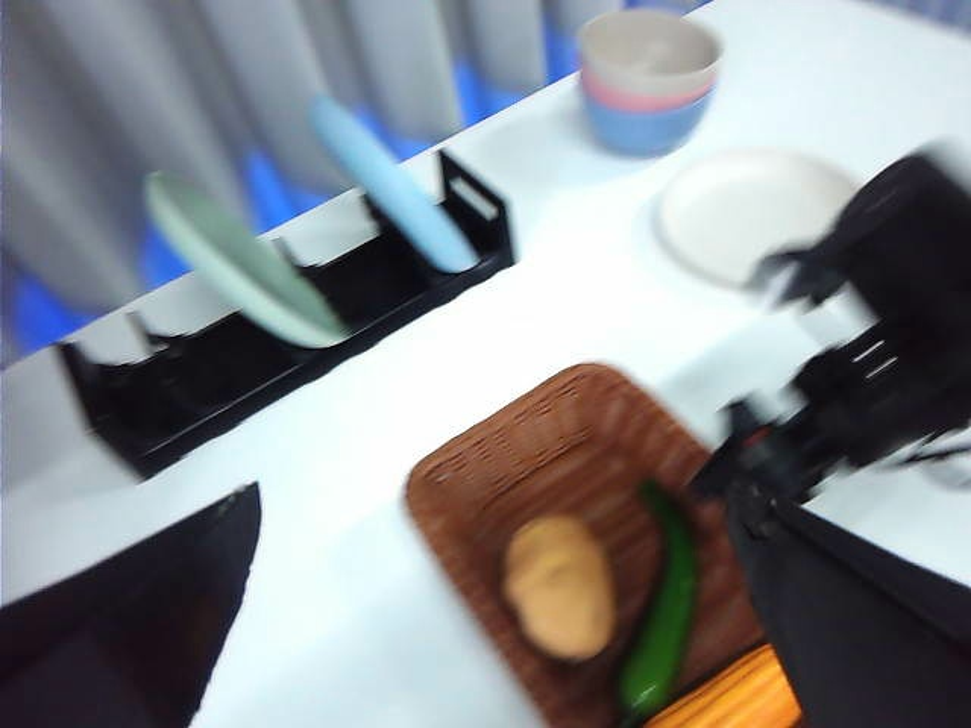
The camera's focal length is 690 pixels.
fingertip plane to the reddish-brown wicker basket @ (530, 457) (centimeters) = 36.6
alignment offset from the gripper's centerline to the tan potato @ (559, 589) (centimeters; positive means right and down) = [+3.8, +20.4]
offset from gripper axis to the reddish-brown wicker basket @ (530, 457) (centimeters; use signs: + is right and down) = [+2.6, +18.5]
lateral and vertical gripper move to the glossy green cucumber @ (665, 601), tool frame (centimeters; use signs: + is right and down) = [+10.8, +22.7]
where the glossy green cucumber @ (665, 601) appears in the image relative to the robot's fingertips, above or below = below
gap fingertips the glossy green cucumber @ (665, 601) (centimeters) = 35.4
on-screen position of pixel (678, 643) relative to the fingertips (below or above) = below
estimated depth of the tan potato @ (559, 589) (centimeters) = 42.0
